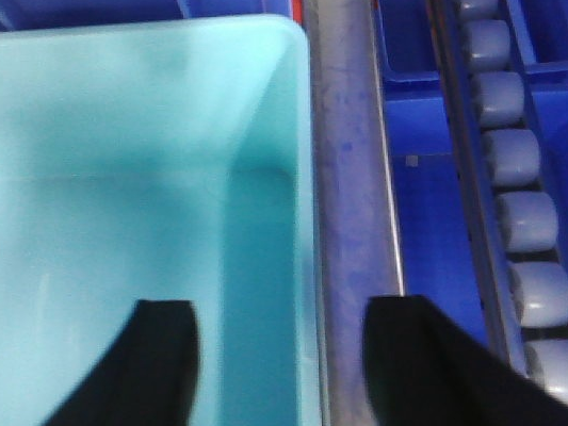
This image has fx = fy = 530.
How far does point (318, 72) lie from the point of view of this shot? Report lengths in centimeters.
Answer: 26.8 cm
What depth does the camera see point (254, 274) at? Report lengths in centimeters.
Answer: 27.3 cm
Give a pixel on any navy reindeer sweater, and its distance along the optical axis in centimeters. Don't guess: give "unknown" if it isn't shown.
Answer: unknown
